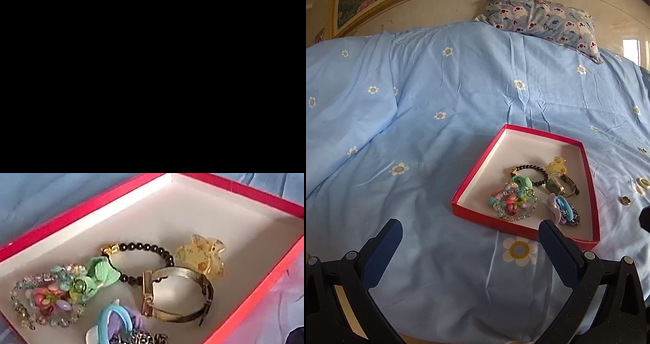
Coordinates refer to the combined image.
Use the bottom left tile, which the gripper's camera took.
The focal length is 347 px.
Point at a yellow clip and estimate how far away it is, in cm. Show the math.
Location: (201, 260)
Edge pixels: (184, 244), (223, 264)
Size in pixels = √((223 - 184)² + (264 - 244)²) = 44 px
Actual size ≈ 3.9 cm
Depth = focal length · actual size / size in pixels = 347 · 3.9 / 44 = 30.8 cm
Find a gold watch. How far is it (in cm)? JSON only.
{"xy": [179, 300], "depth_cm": 28.1}
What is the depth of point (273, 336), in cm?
23.4
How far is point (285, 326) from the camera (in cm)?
24.0
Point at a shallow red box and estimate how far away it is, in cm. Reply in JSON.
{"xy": [243, 308], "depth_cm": 24.0}
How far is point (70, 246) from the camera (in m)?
0.361
